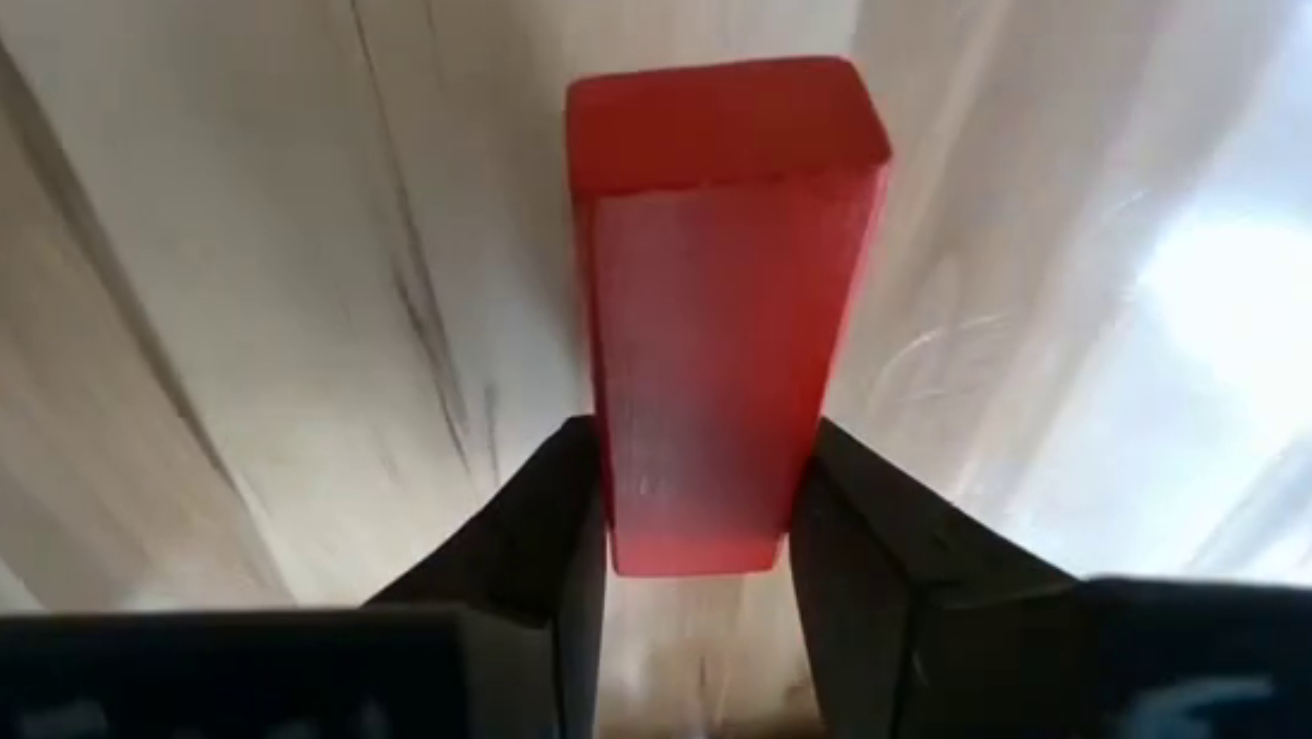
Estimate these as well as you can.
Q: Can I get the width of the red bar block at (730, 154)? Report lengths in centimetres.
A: It's about 2.3 centimetres across.
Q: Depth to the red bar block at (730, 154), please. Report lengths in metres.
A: Roughly 0.060 metres from the viewpoint.
